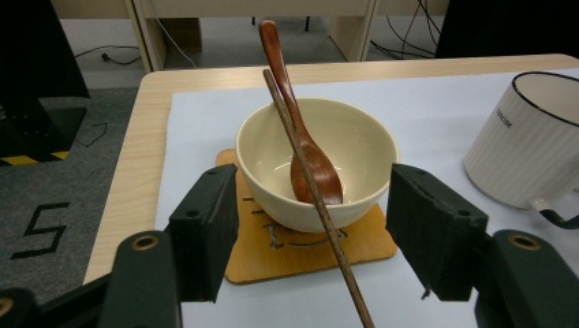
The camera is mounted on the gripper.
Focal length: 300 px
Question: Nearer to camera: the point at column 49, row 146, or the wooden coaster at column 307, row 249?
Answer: The wooden coaster at column 307, row 249.

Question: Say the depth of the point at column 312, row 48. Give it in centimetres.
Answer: Around 205 cm.

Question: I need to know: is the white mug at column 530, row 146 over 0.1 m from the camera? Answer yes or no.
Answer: Yes.

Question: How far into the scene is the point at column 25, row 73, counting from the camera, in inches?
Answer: Around 43 in.

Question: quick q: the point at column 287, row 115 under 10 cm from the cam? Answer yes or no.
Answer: No.

